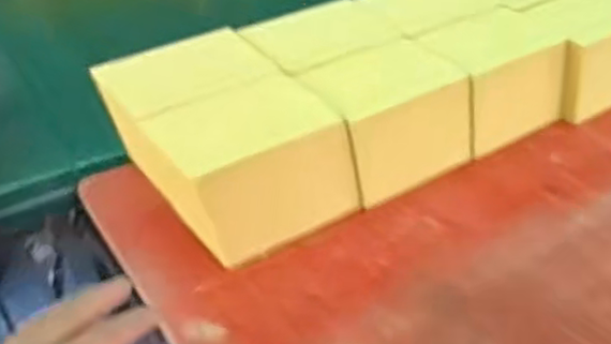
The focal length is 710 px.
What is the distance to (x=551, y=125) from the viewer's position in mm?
867

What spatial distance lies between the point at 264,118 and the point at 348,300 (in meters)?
0.191

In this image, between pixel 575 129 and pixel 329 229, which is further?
pixel 575 129

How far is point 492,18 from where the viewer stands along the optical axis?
0.850m

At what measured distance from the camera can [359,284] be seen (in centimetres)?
68.1

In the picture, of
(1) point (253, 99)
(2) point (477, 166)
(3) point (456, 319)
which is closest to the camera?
(3) point (456, 319)

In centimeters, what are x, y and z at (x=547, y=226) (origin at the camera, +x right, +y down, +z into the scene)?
(26.1, 5.9, 72.9)

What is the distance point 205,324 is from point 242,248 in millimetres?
84

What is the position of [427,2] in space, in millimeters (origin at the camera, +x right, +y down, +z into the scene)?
(156, -215, 891)

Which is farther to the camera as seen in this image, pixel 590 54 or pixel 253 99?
pixel 590 54

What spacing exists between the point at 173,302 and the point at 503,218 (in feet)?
1.142

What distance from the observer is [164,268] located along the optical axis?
71.3 cm

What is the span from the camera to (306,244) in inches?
28.60

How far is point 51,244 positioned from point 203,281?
57.3cm

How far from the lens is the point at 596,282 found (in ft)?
2.158

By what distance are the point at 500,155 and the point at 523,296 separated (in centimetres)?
22.1

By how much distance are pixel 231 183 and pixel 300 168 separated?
2.92 inches

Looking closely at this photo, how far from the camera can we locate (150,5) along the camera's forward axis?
143.2 centimetres

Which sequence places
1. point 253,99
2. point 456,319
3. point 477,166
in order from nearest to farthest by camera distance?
point 456,319 → point 253,99 → point 477,166

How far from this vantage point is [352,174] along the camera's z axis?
2.406 ft

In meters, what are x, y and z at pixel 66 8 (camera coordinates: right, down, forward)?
(-0.407, -0.287, 1.359)

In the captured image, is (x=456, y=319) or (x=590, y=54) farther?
(x=590, y=54)

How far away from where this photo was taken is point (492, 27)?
0.831 meters
